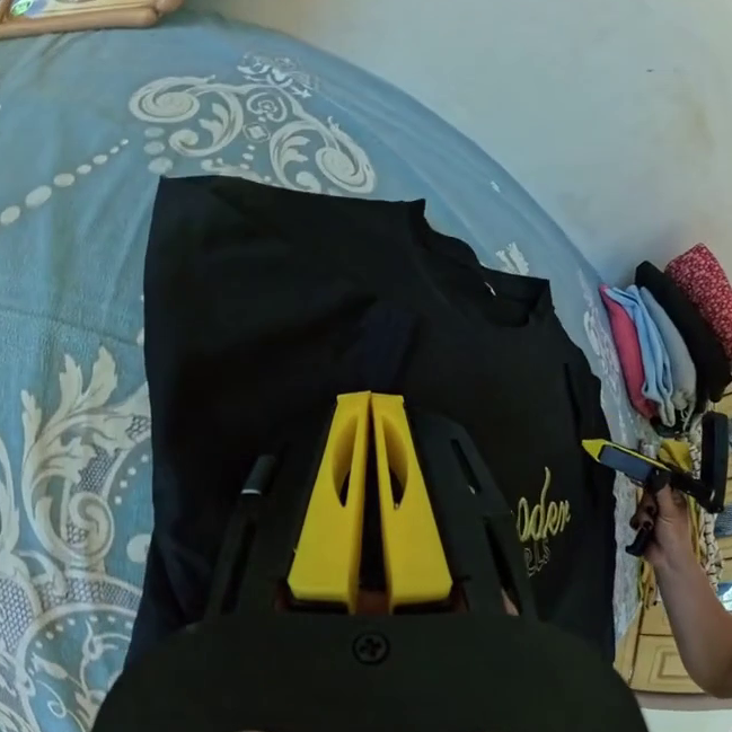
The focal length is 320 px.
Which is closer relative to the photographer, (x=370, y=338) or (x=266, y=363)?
(x=266, y=363)

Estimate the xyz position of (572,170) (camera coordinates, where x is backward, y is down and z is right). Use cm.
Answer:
(-58.8, -48.5, 48.4)

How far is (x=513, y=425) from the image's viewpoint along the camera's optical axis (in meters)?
0.299

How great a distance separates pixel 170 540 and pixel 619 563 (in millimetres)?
708

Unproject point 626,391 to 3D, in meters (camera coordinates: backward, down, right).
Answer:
(-0.692, 0.048, 0.716)

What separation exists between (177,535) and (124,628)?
6.2cm

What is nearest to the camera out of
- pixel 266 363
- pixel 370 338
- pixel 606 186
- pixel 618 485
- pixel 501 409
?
pixel 266 363

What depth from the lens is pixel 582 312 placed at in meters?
0.608

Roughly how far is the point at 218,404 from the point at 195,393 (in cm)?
1.3

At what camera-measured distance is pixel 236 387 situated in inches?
6.14

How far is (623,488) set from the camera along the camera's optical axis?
19.46 inches

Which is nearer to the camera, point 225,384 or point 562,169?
point 225,384

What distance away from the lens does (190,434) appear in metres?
0.132

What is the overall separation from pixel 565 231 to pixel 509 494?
2.735 ft

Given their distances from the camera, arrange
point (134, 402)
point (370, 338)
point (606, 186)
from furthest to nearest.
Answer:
point (606, 186)
point (370, 338)
point (134, 402)

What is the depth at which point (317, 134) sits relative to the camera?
290 mm

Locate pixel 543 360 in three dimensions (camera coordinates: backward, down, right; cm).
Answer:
(-38.5, -1.3, 23.6)

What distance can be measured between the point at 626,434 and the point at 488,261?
58.7cm

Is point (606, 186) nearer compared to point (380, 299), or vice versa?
point (380, 299)

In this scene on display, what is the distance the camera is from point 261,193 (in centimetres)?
20.8

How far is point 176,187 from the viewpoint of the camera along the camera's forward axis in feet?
0.544

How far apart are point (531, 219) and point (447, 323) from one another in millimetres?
497

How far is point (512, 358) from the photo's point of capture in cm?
33.5
